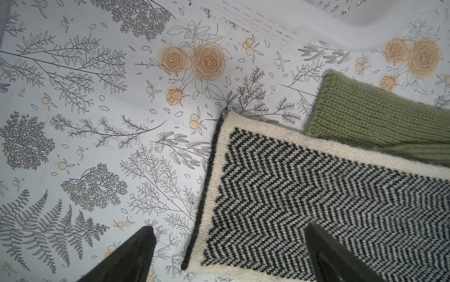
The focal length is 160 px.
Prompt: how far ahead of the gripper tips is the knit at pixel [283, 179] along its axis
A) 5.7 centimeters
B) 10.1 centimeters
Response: B) 10.1 centimeters

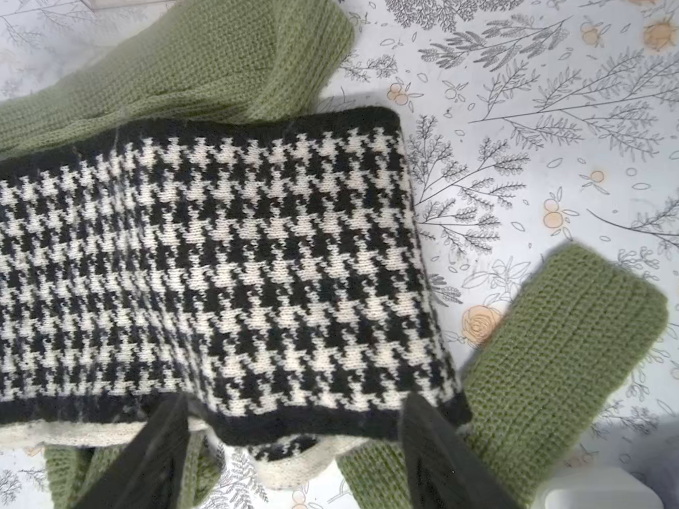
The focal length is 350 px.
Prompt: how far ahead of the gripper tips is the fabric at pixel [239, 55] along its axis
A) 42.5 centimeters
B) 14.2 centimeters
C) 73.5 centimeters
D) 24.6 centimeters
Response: D) 24.6 centimeters

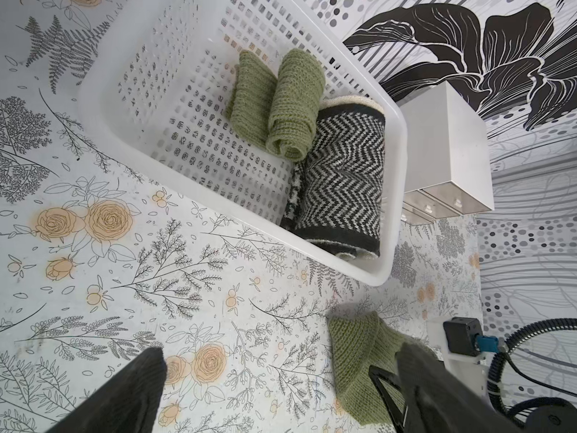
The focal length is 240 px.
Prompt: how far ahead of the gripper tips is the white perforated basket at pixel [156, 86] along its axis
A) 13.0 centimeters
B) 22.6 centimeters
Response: B) 22.6 centimeters

